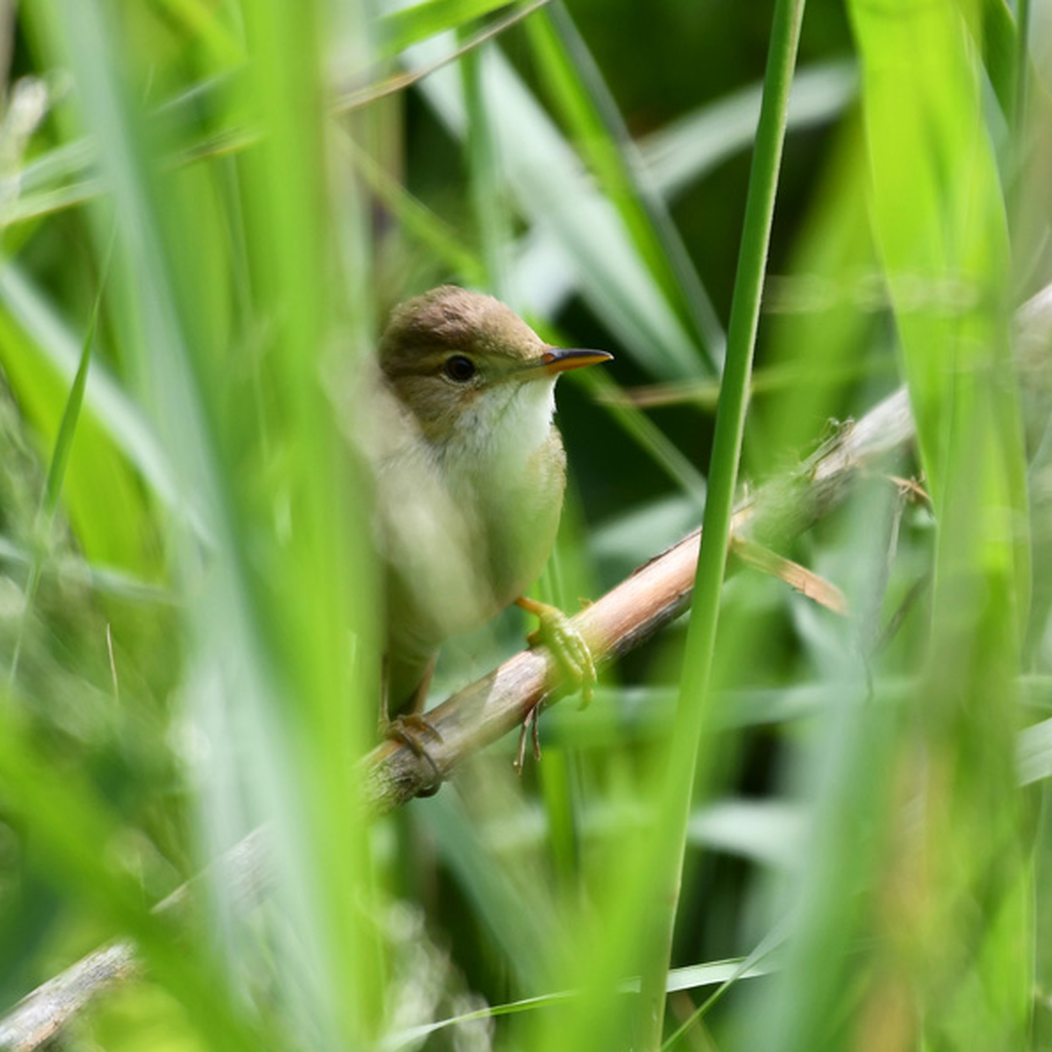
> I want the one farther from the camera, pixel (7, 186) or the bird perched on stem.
bird perched on stem
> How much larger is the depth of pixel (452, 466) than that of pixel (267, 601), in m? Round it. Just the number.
0.15
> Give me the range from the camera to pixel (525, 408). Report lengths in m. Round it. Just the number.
0.32
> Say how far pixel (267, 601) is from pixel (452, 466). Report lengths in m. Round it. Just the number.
0.15
